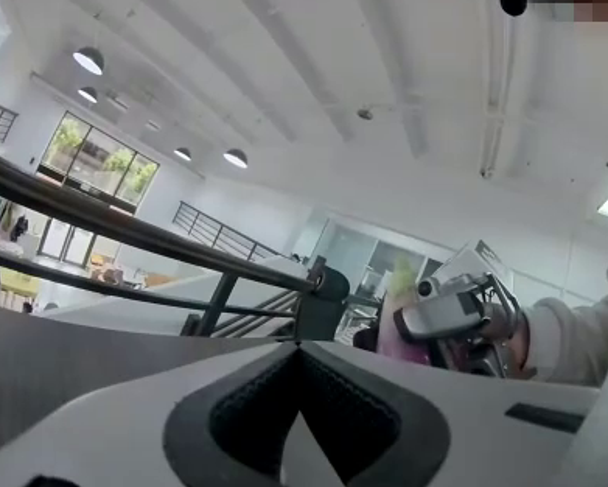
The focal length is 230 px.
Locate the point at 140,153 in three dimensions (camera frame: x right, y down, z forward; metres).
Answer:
(-4.988, -2.692, 5.967)

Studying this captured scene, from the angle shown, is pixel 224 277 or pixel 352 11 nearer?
pixel 224 277

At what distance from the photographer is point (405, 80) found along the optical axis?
2.462m

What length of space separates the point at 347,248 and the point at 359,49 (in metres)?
4.273

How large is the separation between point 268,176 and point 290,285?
4.780m

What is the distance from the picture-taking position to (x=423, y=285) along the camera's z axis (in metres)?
0.248

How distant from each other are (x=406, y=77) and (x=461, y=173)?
1810 mm

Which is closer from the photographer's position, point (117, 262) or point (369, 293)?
point (369, 293)

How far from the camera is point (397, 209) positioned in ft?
12.330

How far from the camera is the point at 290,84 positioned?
138.31 inches

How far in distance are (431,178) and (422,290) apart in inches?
158.33

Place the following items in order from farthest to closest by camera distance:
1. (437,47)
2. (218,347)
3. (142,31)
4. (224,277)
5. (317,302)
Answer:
1. (142,31)
2. (437,47)
3. (317,302)
4. (224,277)
5. (218,347)

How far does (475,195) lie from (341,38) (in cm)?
295.1

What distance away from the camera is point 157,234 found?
2.161ft

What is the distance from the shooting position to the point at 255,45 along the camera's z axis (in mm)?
2893

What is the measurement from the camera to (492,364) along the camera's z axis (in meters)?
0.163

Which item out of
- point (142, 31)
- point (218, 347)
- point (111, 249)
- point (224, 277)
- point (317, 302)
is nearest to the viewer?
point (218, 347)

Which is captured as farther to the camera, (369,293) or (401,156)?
(369,293)

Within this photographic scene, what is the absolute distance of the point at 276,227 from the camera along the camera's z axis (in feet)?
16.981

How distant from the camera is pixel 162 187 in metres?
6.480

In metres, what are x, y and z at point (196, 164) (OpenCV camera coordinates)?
(-3.327, -2.431, 6.621)

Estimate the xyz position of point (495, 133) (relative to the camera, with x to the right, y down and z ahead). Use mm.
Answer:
(2266, -1259, 2146)

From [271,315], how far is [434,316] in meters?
1.190
